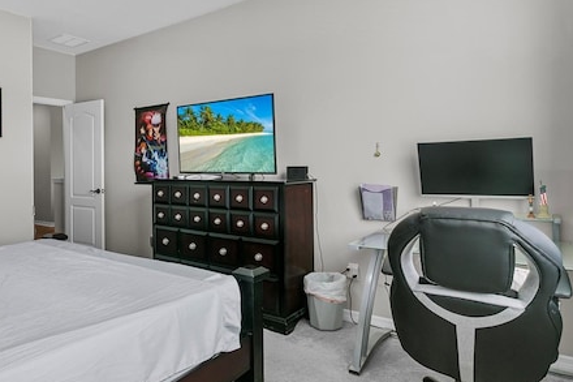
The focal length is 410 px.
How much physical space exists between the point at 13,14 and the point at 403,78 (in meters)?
3.84

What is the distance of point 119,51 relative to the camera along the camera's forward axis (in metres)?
4.87

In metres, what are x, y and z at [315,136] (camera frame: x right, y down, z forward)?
(0.24, -0.47, 3.53)

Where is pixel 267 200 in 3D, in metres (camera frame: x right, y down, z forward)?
(-0.16, 0.06, 3.16)

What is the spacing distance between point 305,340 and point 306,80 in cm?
209

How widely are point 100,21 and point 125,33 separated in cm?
42

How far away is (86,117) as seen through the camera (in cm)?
502

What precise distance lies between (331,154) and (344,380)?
67.1 inches

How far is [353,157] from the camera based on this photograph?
11.0 feet

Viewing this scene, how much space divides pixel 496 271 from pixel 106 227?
4694mm

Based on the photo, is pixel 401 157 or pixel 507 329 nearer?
pixel 507 329

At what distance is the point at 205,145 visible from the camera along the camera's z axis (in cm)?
396

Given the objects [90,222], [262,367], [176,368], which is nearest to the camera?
[176,368]

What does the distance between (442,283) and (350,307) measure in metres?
1.79

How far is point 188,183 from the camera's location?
11.8 feet

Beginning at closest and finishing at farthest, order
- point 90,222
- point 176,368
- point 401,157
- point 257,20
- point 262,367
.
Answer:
point 176,368, point 262,367, point 401,157, point 257,20, point 90,222

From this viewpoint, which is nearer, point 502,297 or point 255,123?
point 502,297

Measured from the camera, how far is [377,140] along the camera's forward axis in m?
3.26

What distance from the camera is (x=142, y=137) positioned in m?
4.68

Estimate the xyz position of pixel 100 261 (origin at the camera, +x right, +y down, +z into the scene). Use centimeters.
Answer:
(-109, 41, 233)

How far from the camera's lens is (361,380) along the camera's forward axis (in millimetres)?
2501

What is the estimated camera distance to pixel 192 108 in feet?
13.3

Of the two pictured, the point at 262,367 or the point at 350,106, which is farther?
the point at 350,106
